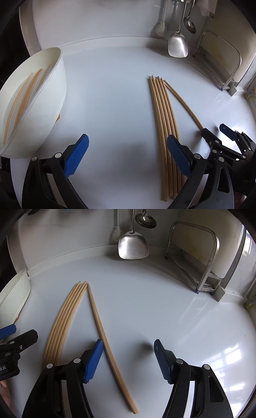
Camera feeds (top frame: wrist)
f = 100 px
1. Tell me how far into the scene the tilted white container at pixel (52, 89) sits, measured from the camera. [inches] Tell me briefly.
Maybe 4 inches.
2. Which has more distance from the camera: the point at (104, 172) or the steel spatula at pixel (177, 43)? Tell me briefly.
Probably the steel spatula at pixel (177, 43).
3. Does the point at (189, 118) fall at a range of less than 3.3 inches from the camera?
No.
